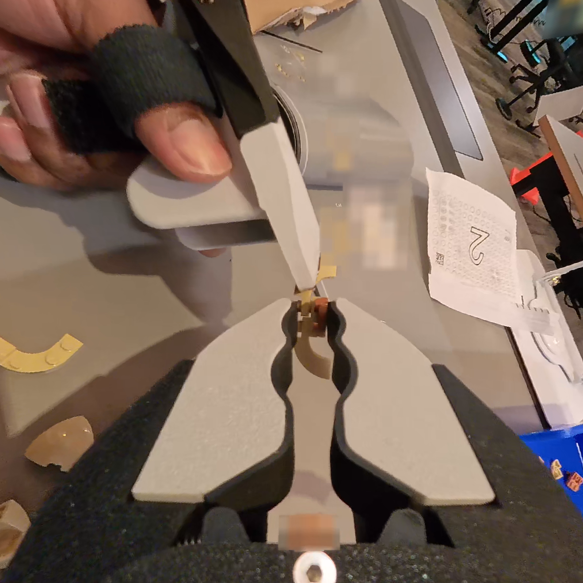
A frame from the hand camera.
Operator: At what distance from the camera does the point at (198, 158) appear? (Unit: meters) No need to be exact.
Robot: Maybe 0.12 meters.
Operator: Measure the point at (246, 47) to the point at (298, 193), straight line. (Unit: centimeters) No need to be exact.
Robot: Somewhere around 4 centimeters.
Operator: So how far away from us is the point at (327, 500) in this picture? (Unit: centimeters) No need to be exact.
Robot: Somewhere near 19 centimeters.
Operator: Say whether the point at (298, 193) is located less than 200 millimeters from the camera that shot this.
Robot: yes
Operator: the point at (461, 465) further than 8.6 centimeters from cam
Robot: no
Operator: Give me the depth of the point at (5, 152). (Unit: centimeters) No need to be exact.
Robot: Close to 14 centimeters.
